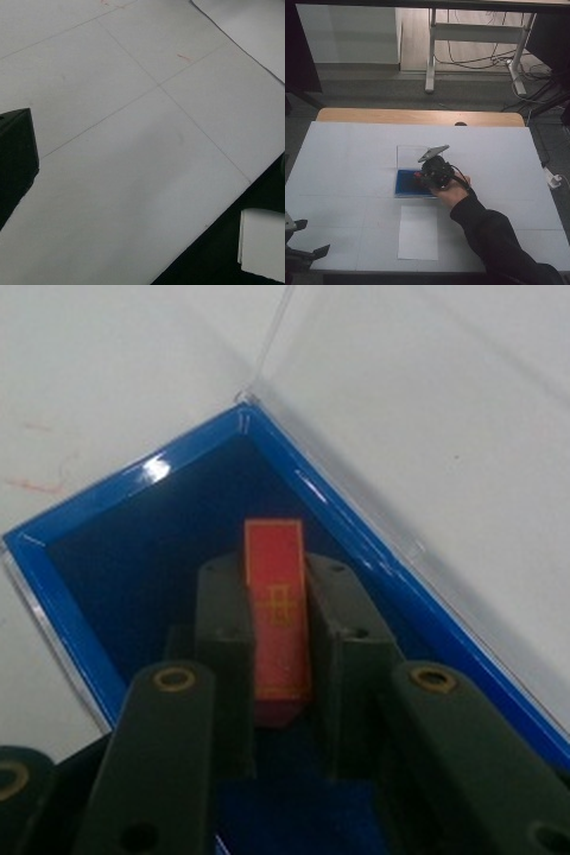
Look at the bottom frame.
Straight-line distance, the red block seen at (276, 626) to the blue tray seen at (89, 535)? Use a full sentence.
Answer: The Euclidean distance from the red block seen at (276, 626) to the blue tray seen at (89, 535) measures 69mm.
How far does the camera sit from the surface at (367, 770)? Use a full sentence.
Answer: The range from the camera to the surface at (367, 770) is 79mm.
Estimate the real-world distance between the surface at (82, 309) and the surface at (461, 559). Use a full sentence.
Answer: Between the surface at (82, 309) and the surface at (461, 559), the distance is 163mm.
